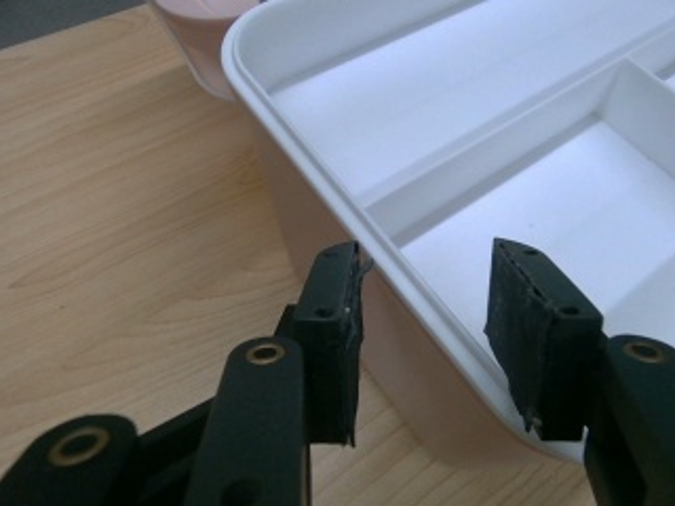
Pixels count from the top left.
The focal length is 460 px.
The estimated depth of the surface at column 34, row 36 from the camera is one hundred twenty-five centimetres.
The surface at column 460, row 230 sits thirteen centimetres from the camera.
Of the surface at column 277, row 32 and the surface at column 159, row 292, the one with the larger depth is the surface at column 159, row 292.
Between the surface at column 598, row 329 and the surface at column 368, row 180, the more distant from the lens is the surface at column 368, row 180.
